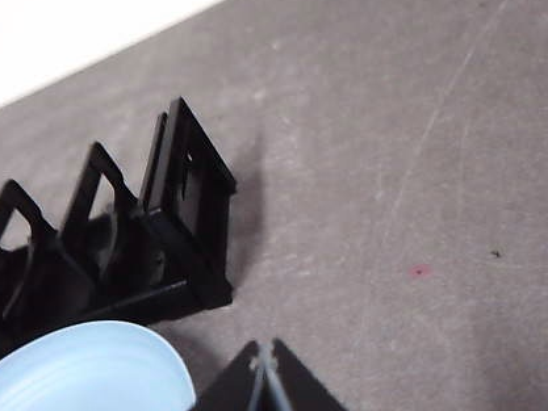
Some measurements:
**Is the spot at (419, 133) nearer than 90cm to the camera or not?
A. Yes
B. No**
A

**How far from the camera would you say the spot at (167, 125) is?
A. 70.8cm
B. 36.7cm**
B

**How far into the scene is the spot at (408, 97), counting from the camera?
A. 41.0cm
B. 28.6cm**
A

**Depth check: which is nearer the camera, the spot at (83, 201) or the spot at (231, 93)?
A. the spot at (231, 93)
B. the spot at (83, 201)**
B

